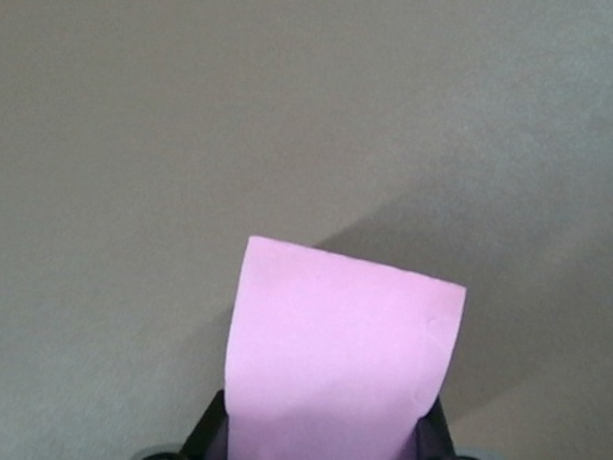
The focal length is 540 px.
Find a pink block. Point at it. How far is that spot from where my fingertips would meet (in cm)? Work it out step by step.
Where the fingertips would meet: at (326, 437), depth ≈ 16.4 cm
Pink block: at (342, 341), depth ≈ 14.2 cm
Forward = object depth − fingertip depth = 14.2 − 16.4 = -2.2 cm
Right of the fingertips ≈ 0.6 cm
Down from the fingertips ≈ -3.4 cm
Distance = √(forward² + right² + down²) = √((-2.2)² + 0.6² + (-3.4)²) = 4.1 cm
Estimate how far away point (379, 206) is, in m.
0.217
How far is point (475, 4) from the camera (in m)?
0.225
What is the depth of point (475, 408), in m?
0.210
